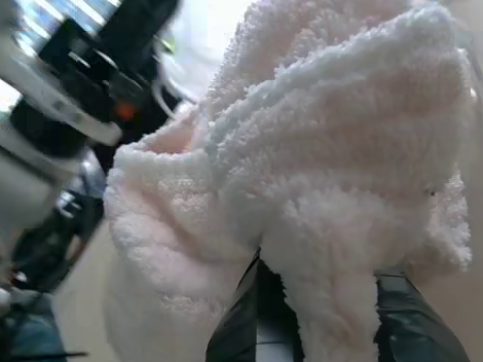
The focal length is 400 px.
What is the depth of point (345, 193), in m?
0.061
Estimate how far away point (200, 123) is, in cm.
11.4
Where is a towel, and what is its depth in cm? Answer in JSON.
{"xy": [312, 157], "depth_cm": 6.2}
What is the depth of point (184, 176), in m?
0.105
